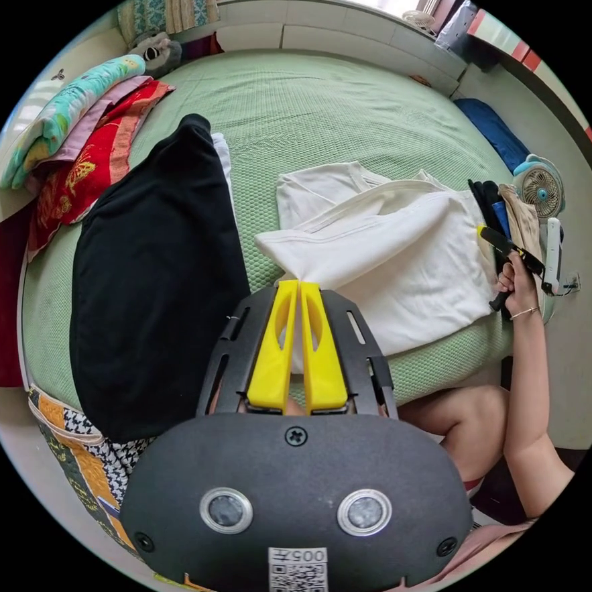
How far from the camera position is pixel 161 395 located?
17.9cm

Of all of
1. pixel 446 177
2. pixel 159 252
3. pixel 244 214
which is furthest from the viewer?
pixel 446 177

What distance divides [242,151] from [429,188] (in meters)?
0.397

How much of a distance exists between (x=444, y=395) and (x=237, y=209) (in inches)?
23.20

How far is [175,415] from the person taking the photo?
0.184 meters

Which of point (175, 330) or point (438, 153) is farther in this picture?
point (438, 153)

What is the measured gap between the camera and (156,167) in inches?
7.29

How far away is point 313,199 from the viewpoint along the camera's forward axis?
0.904 feet

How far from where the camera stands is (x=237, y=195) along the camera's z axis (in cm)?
26.6

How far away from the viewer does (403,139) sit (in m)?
0.337

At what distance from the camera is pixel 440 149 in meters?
0.349

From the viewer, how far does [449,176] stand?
330 mm

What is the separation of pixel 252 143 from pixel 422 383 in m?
0.540

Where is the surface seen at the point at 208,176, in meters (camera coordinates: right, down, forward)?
(-0.103, -0.138, 0.179)

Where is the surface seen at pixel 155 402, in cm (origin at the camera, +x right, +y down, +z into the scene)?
(-17.7, 13.4, 17.5)

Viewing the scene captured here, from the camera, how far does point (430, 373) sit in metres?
0.262

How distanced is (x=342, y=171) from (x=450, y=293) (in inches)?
11.80

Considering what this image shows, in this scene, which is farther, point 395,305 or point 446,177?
point 446,177

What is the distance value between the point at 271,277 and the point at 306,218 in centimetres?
10.3

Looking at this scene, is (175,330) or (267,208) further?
(267,208)

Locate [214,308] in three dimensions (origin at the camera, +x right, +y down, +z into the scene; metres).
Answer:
(-0.090, 0.014, 0.197)

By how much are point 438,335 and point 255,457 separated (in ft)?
1.116

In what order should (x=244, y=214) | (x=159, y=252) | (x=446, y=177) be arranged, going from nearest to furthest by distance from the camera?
1. (x=159, y=252)
2. (x=244, y=214)
3. (x=446, y=177)
